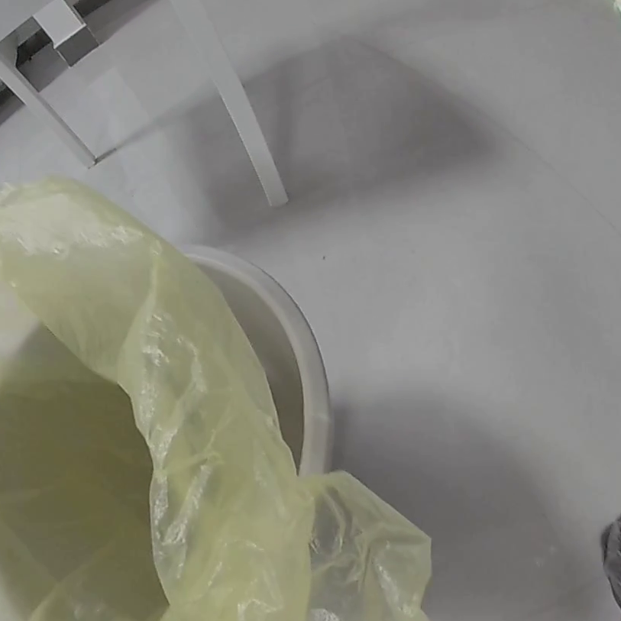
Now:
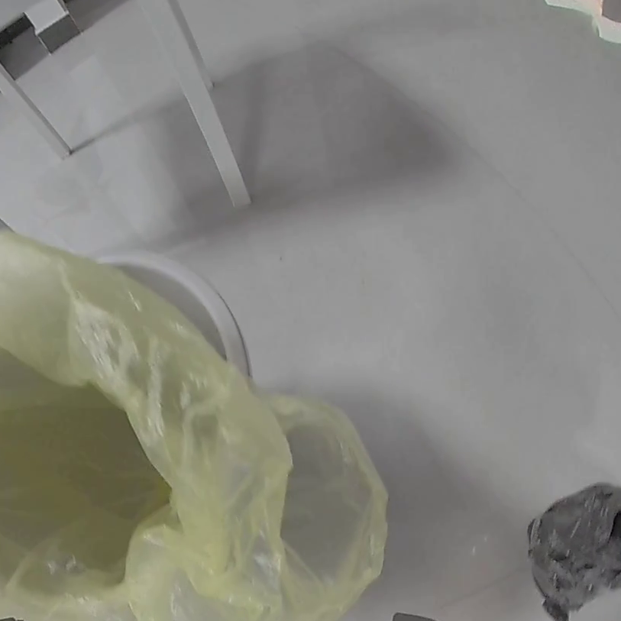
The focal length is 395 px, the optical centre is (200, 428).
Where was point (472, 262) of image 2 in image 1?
[524, 253]
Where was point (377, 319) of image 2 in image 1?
[430, 317]
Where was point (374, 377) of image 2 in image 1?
[431, 379]
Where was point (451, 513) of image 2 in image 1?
[519, 523]
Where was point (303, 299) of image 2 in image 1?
[350, 299]
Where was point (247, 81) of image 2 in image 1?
[272, 80]
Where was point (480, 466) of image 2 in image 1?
[548, 470]
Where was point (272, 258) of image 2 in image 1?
[314, 257]
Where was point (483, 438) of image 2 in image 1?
[549, 440]
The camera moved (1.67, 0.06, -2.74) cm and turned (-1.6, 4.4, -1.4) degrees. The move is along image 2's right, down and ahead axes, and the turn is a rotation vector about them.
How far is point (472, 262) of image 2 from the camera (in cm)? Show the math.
Same point in image 1: (524, 253)
Lens distortion: too large to triangulate
Depth by eye ≈ 38.2 cm
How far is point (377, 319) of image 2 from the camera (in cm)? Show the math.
Same point in image 1: (430, 317)
Lens distortion: too large to triangulate
Depth by eye ≈ 41.0 cm
